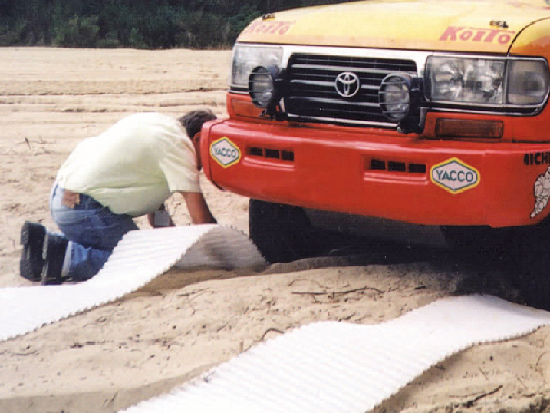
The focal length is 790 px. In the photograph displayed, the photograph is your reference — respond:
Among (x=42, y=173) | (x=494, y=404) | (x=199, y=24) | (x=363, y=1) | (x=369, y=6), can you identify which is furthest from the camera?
(x=199, y=24)

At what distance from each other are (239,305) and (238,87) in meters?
1.14

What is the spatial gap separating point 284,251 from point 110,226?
0.99 m

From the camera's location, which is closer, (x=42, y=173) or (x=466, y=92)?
(x=466, y=92)

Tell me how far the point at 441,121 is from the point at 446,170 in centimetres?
24

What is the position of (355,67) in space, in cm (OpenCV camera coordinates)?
(37, -63, 359)

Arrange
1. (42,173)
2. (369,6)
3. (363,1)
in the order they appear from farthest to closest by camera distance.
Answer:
(42,173)
(363,1)
(369,6)

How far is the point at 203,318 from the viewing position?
356 cm

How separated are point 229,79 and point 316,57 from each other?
0.60 metres

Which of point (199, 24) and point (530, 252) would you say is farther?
point (199, 24)

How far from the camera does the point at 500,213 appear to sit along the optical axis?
3234mm

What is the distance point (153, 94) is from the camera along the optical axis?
10.7m

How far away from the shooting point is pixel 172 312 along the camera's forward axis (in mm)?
3633

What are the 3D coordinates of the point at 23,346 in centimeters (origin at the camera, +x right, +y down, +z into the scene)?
(-107, 60, 336)

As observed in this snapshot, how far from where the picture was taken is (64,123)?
348 inches

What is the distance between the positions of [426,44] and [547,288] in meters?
1.23

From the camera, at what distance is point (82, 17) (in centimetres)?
2347

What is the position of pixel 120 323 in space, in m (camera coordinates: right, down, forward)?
(-0.70, 0.53, 3.56)

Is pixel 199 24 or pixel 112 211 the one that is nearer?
pixel 112 211

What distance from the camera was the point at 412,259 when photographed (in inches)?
172

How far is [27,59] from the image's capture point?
14969 mm

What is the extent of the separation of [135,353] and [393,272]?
1.44m

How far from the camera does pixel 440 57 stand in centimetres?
336
